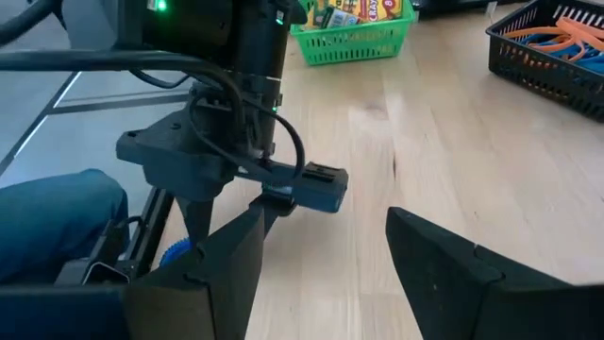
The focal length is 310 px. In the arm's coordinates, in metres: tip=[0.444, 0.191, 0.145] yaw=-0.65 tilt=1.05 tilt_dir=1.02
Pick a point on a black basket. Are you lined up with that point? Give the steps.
Black basket: at (567, 83)
Going straight down, the gripper lands at: (351, 322)
Error right in the picture ≈ 0.233 m
Error up in the picture ≈ 0.197 m
Picture right, in the arm's axes = (cos(yaw), sin(yaw)) = (cos(-0.65), sin(-0.65)) = (0.796, -0.605)
Picture up, in the arm's axes = (-sin(yaw), cos(yaw)) = (0.605, 0.796)
Move = error right × picture right + error up × picture up = 0.233 × (0.796, -0.605) + 0.197 × (0.605, 0.796) = (0.305, 0.016) m
Goal = tip + move = (0.444, 0.191) + (0.305, 0.016) = (0.749, 0.207) m
Length of the move = √(0.305² + 0.016²) = 0.305 m
Lined up (within 0.02 m)? 0.305 ≥ 0.02, so no
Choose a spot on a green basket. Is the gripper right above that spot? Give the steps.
Green basket: at (363, 42)
Going straight down, the gripper lands at: (351, 322)
Error right in the picture ≈ 0.051 m
Error up in the picture ≈ 0.319 m
Picture right, in the arm's axes = (cos(yaw), sin(yaw)) = (cos(-0.65), sin(-0.65)) = (0.796, -0.605)
Picture up, in the arm's axes = (-sin(yaw), cos(yaw)) = (0.605, 0.796)
Move = error right × picture right + error up × picture up = 0.051 × (0.796, -0.605) + 0.319 × (0.605, 0.796) = (0.234, 0.223) m
Goal = tip + move = (0.444, 0.191) + (0.234, 0.223) = (0.678, 0.414) m
Length of the move = √(0.234² + 0.223²) = 0.323 m
Lined up (within 0.02 m)? 0.323 ≥ 0.02, so no
